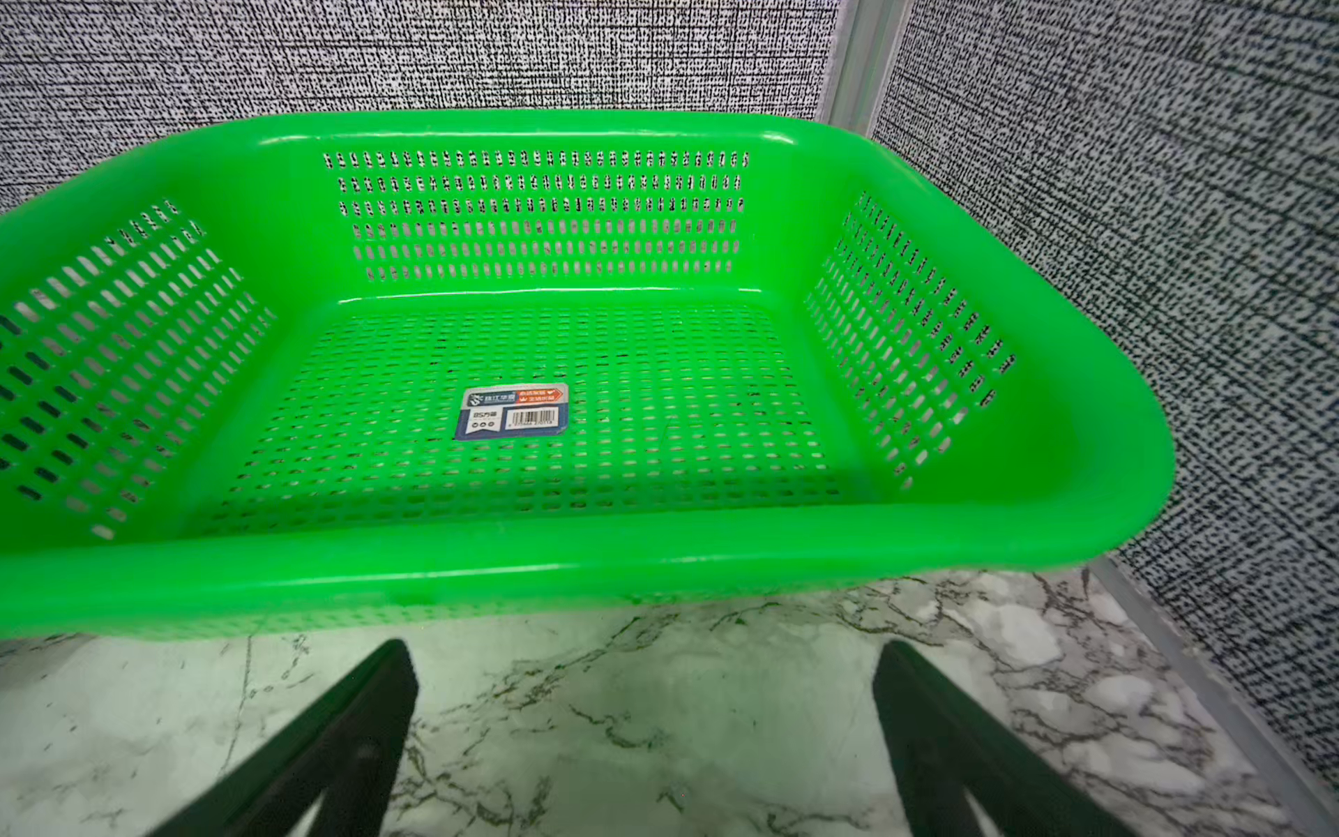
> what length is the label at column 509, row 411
56 mm
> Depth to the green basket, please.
247 mm
